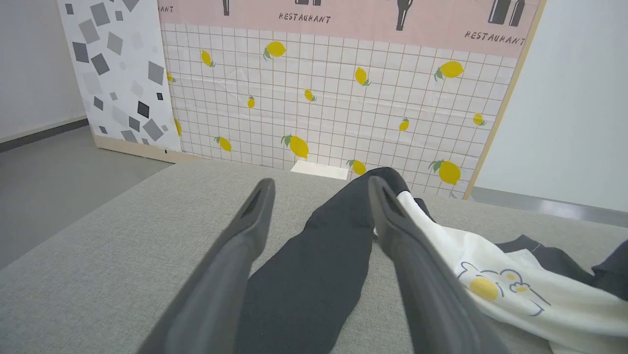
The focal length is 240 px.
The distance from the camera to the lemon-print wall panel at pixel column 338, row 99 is 87.8 centimetres.
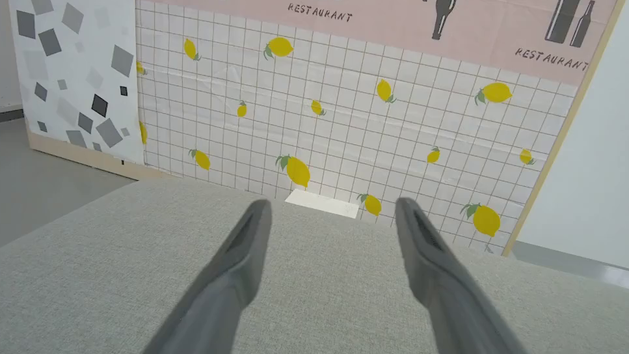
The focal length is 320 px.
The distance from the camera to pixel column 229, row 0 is 89.3 centimetres.
